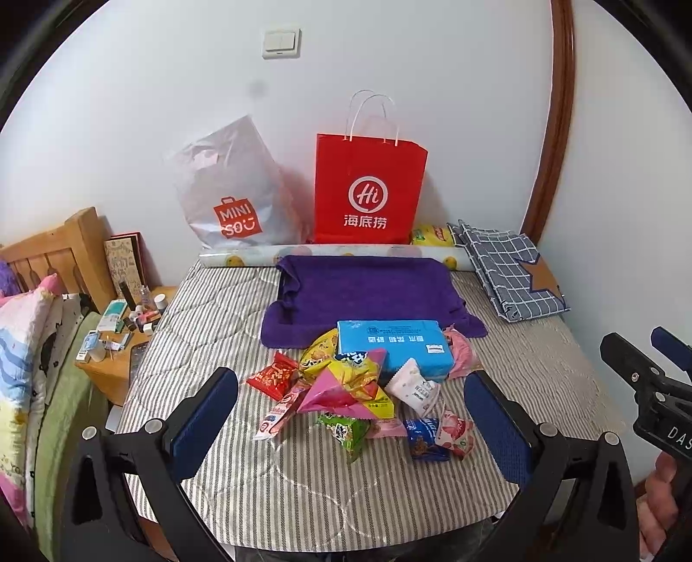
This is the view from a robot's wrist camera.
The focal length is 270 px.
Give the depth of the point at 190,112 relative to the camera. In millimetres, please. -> 460 millimetres, roughly.
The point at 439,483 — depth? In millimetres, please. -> Looks like 250 millimetres.
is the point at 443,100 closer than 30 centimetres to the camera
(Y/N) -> N
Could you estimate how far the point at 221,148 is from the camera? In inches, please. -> The point at 221,148 sits about 14.9 inches away.
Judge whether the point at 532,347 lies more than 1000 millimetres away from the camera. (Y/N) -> N
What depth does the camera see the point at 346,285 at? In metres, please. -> It's 0.535 metres away.
